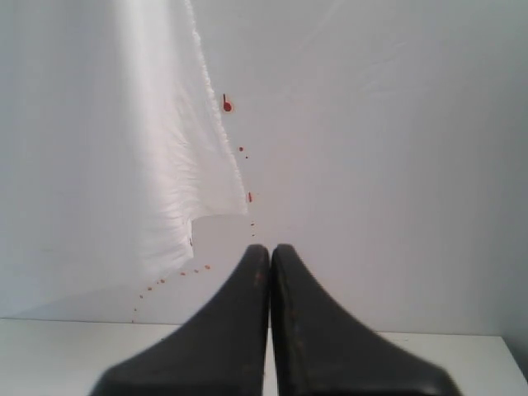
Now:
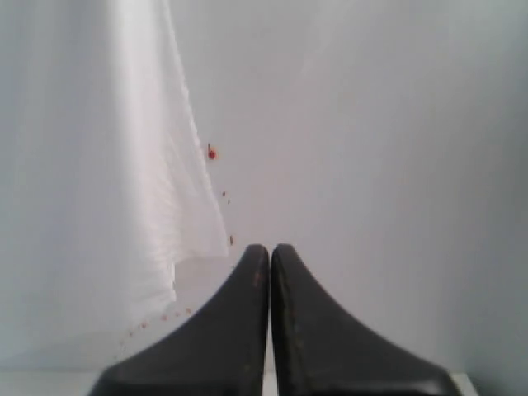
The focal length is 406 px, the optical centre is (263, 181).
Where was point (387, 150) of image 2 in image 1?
[420, 99]
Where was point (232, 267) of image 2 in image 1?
[250, 225]
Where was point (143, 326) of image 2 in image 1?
[162, 281]
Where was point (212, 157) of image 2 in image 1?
[228, 109]
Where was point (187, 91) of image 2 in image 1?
[199, 34]
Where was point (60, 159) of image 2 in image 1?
[68, 110]
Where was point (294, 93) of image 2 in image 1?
[318, 35]
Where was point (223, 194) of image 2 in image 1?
[241, 149]
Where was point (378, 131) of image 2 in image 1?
[411, 78]
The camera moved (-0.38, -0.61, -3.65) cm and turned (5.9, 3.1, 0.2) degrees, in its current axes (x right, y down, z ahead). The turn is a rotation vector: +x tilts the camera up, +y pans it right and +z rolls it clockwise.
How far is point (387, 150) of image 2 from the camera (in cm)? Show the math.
In image 1: (420, 99)
Lens distortion: small
Corrected for the turn = (420, 99) rotated by (-5.9, -3.1, -0.2) degrees = (393, 142)
Parallax in y = 142 - 150 = -8 px, too small to triangulate
Depth by eye ≈ 56.5 cm
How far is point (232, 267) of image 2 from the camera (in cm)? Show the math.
In image 1: (250, 225)
Lens distortion: small
Corrected for the turn = (250, 225) rotated by (-5.9, -3.1, -0.2) degrees = (228, 268)
Parallax in x = 228 - 232 = -4 px, too small to triangulate
Depth by eye ≈ 65.9 cm
